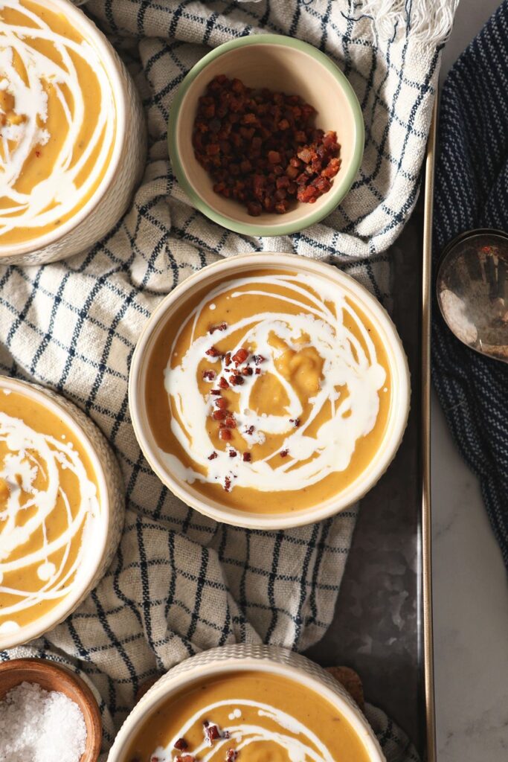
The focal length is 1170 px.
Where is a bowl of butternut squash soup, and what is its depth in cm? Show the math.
Position in the image: (268, 391)
Endpoints: (129, 398), (408, 382)
Apparent size = sqrt((408 - 129)^2 + (398 - 382)^2) = 279 px
Physical size: about 12.9 cm
Distance = focal length * physical size / apparent size = 1170 * 12.9 / 279 = 54.1 cm
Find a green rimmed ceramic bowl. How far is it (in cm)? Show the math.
Position in the image: (274, 75)
Endpoints: (219, 223), (308, 45)
Apparent size = sqrt((308 - 219)^2 + (223 - 45)^2) = 199 px
Physical size: about 9.4 cm
Distance = focal length * physical size / apparent size = 1170 * 9.4 / 199 = 55.3 cm
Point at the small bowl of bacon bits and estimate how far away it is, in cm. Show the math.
Position in the image: (265, 135)
Endpoints: (256, 36), (275, 234)
Apparent size = sqrt((275 - 256)^2 + (234 - 36)^2) = 199 px
Physical size: about 9.6 cm
Distance = focal length * physical size / apparent size = 1170 * 9.6 / 199 = 56.4 cm
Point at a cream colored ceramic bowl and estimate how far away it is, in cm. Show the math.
Position in the image: (229, 274)
Endpoints: (133, 356), (405, 426)
Apparent size = sqrt((405 - 133)^2 + (426 - 356)^2) = 281 px
Physical size: about 12.9 cm
Distance = focal length * physical size / apparent size = 1170 * 12.9 / 281 = 53.7 cm
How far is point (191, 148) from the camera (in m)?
0.559
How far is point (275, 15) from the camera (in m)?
0.567
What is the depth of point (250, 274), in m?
0.547
